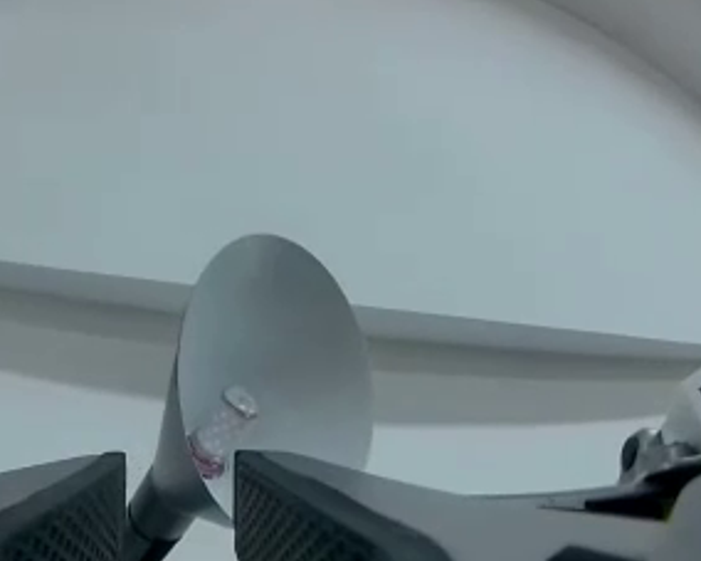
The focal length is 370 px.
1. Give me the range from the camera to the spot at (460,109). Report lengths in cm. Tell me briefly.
Close to 86.9 cm.
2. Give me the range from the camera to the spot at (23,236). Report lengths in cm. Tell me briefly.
Close to 39.2 cm.
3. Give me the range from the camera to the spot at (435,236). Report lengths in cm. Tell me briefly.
Close to 66.7 cm.
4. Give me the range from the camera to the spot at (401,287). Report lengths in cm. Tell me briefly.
Close to 59.7 cm.
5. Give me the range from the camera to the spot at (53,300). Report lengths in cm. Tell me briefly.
Close to 51.1 cm.
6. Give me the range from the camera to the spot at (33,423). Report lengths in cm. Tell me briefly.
Close to 42.8 cm.
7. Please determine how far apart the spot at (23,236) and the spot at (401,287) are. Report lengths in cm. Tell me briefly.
The distance is about 57.9 cm.
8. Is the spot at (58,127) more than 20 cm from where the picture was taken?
Yep.
